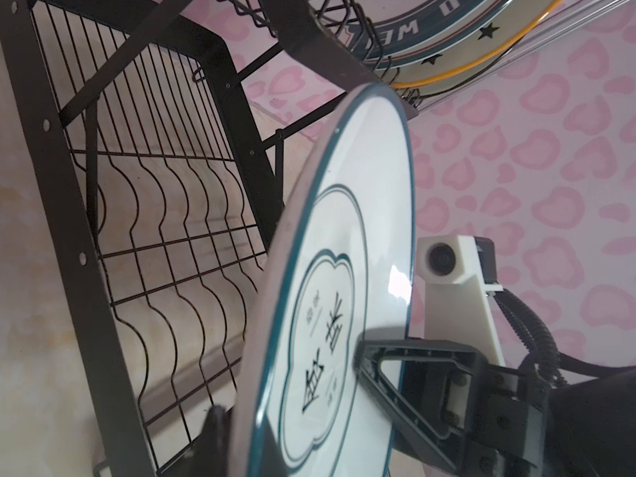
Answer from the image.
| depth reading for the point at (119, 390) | 21.0 cm |
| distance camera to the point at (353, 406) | 19.7 cm |
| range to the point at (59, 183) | 21.8 cm |
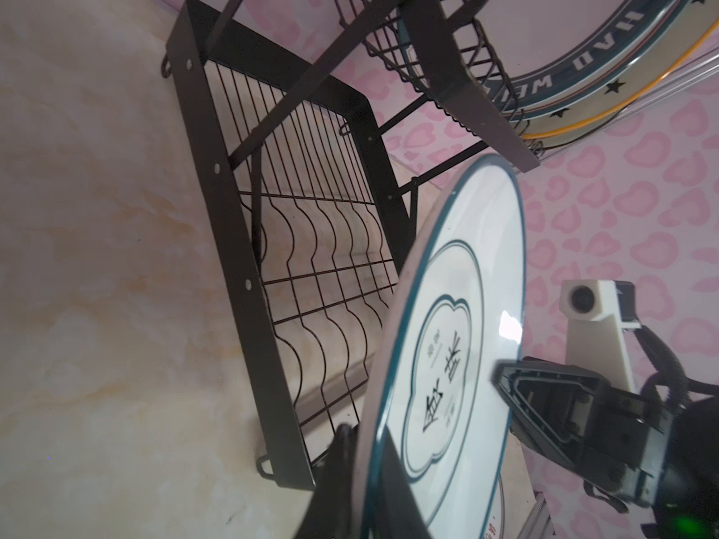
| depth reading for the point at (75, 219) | 21.9 cm |
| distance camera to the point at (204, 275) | 27.5 cm |
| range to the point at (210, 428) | 24.3 cm |
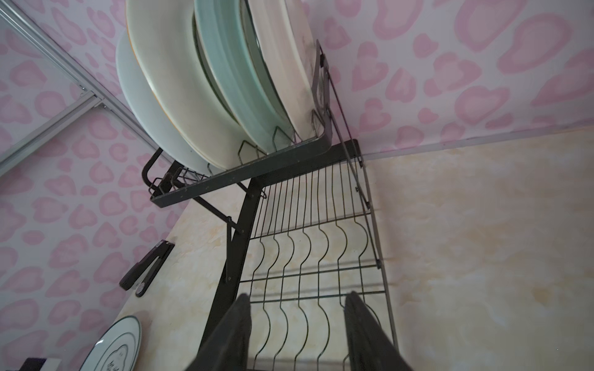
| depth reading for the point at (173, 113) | 18.0 cm |
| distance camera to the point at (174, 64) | 17.8 cm |
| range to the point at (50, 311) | 53.5 cm |
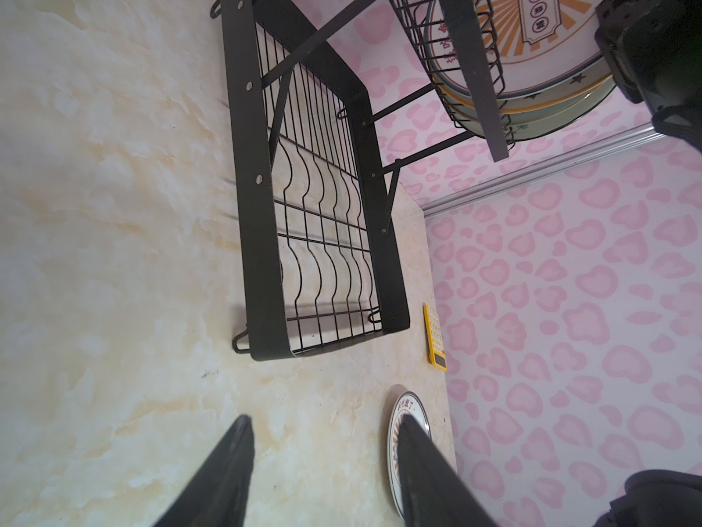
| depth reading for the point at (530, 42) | 30.4 cm |
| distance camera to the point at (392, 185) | 50.1 cm |
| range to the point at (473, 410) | 78.8 cm |
